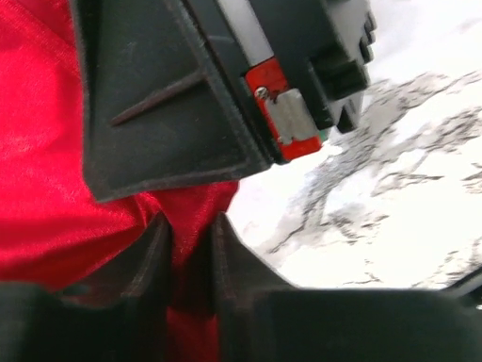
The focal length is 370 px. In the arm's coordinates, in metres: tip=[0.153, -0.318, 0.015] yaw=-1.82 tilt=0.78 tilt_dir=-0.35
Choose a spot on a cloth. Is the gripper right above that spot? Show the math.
Cloth: pixel (0, 205)
Spot straight below the gripper: (192, 221)
Gap right in the picture: about -0.074 m
Gap up in the picture: about 0.008 m
Picture right, in the arm's axes = (cos(yaw), sin(yaw)) = (cos(-1.82), sin(-1.82)) = (-0.247, -0.969)
Picture up, in the arm's axes = (-sin(yaw), cos(yaw)) = (0.969, -0.247)
Move = gap right * picture right + gap up * picture up = -0.074 * (-0.247, -0.969) + 0.008 * (0.969, -0.247) = (0.026, 0.070) m
New position = tip + move = (0.153, -0.318) + (0.026, 0.070) = (0.179, -0.248) m
Length of the move = sqrt(0.026^2 + 0.070^2) = 0.075 m
Lined up (within 0.02 m)? 0.075 >= 0.02, so no
